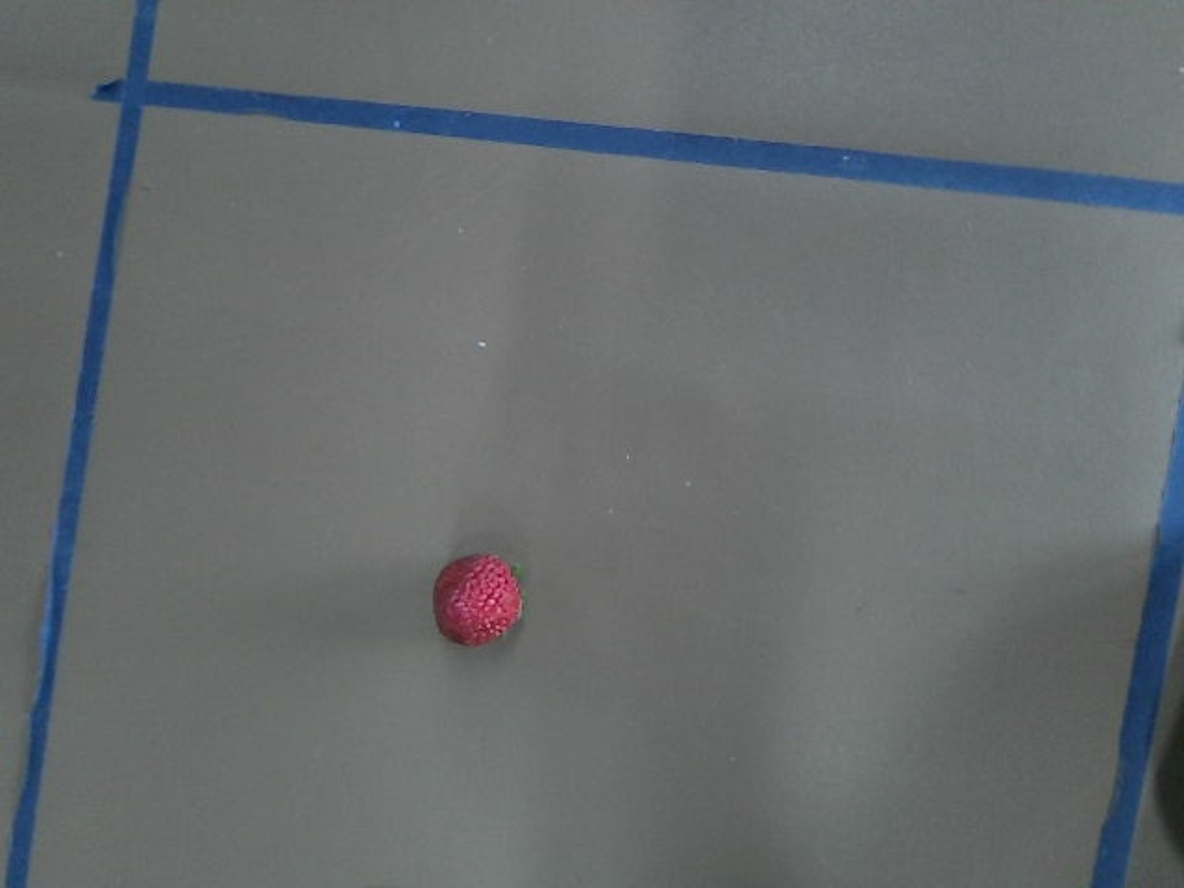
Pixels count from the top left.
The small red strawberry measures 2.9 cm across.
